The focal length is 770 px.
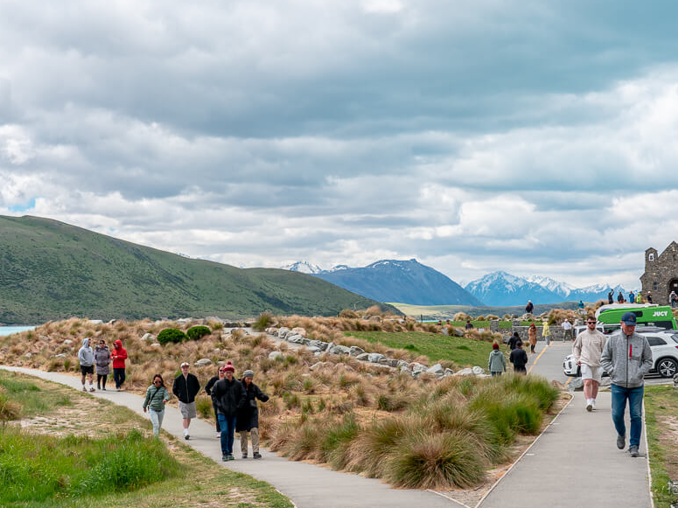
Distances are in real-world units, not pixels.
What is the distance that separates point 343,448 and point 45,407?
12292 millimetres

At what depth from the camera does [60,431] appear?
1852 cm

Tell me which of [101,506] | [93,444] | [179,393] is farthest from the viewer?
[179,393]

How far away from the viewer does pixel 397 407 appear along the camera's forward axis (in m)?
22.3

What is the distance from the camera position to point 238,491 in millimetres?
11003

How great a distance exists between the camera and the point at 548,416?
671 inches

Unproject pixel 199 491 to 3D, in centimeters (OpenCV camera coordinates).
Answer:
(-208, 354, 1136)

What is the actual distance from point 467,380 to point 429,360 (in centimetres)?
1492

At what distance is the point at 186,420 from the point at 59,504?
23.1 ft

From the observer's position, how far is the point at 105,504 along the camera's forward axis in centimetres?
1082

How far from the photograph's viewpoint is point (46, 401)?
23690mm

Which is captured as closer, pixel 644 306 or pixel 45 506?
pixel 45 506

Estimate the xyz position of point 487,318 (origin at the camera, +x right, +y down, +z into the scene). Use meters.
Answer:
(14.27, 6.23, 74.37)

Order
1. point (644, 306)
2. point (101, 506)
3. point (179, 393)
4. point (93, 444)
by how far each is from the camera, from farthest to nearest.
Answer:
point (644, 306), point (179, 393), point (93, 444), point (101, 506)

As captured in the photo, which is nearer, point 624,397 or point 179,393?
point 624,397

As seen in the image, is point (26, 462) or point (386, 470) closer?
point (386, 470)

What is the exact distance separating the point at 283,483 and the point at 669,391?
51.6 ft

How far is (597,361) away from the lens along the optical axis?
1600 cm

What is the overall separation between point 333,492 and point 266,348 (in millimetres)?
25717

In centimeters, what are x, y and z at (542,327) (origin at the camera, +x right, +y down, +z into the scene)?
(1529, 553, 5830)

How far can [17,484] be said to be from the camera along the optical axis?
495 inches

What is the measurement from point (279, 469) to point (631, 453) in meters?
5.86

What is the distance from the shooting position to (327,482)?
455 inches
